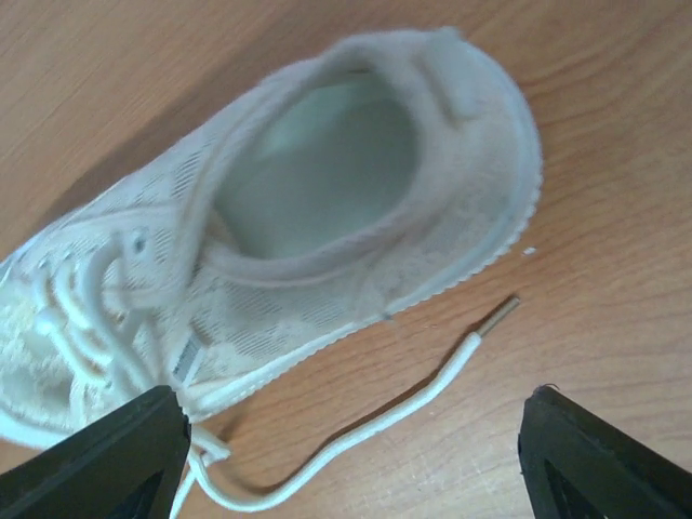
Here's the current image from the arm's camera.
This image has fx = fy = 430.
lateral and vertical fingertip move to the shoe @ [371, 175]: 0.7 centimetres to the right and 3.1 centimetres up.
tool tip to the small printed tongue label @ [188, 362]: 6.5 centimetres.
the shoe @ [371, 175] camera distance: 15.7 centimetres.
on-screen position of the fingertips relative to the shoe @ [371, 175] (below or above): Below.
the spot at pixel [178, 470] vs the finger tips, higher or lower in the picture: Lower.
